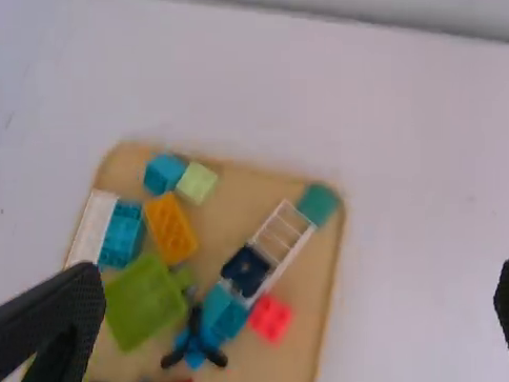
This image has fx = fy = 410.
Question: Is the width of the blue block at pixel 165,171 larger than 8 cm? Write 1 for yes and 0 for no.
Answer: 0

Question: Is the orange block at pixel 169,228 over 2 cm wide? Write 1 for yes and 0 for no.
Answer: 1

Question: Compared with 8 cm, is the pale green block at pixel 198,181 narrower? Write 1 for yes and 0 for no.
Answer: 1

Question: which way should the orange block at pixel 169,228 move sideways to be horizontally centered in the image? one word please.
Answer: Right

